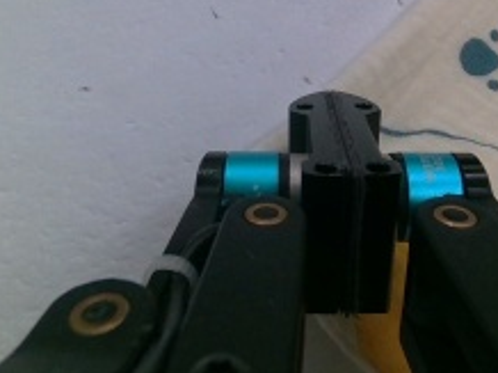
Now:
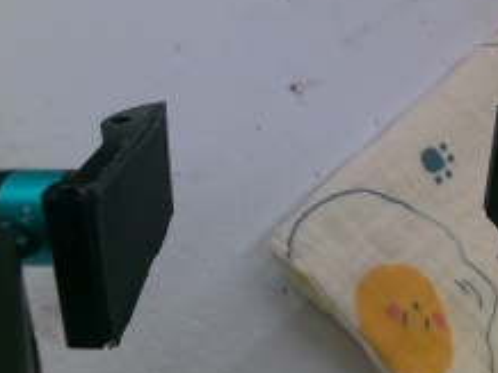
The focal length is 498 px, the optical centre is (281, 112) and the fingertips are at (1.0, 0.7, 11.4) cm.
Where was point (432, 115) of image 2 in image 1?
out of view
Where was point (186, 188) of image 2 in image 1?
[96, 109]
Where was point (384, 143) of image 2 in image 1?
[409, 31]
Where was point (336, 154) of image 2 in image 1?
[338, 48]
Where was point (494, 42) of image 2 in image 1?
out of view
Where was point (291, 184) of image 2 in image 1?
[266, 95]
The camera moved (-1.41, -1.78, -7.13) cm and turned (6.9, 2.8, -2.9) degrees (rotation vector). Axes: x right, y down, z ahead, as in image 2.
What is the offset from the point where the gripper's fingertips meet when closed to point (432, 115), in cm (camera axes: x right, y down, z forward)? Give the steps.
Same point in image 1: out of view, so can't triangulate
Estimated depth: about 21.3 cm
Right of the camera = (x - centre x) * depth / focal length = (432 - 281) * 21.3 / 498 = 6.5 cm
Down from the camera = (y - centre y) * depth / focal length = (115 - 112) * 21.3 / 498 = 0.1 cm
From the fingertips = (right, down, depth) - fingertips = (6.5, 0.1, 21.3) - (1.0, 0.7, 11.4) = (5.5, -0.6, 9.9) cm
If I closed now, would that point be between the fingertips? no
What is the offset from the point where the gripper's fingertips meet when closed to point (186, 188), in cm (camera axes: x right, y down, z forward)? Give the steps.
Same point in image 1: (96, 109)
Lens distortion: small
With the camera's turn undone = (96, 109) rotated by (-6.9, -2.8, 2.9) degrees = (66, 159)
Shift in x = 66 - 186 = -120 px
Pixels from centre = 66 - 281 = -215 px
Depth = (focal length * move right - pixels from centre * move ahead) / shift = (498 * (-1.41) - (-215) * (-7.13)) / (-120) = (-702.18 - 1532.95) / (-120) = -2235.13 / (-120) = 18.6 cm
Right of the camera = (x - centre x) * depth / focal length = (186 - 281) * 18.6 / 498 = -3.5 cm
Down from the camera = (y - centre y) * depth / focal length = (188 - 112) * 18.6 / 498 = 2.8 cm
From the fingertips = (right, down, depth) - fingertips = (-3.5, 2.8, 18.6) - (1.0, 0.7, 11.4) = (-4.5, 2.1, 7.2) cm
If I closed now, would that point be between the fingertips? no
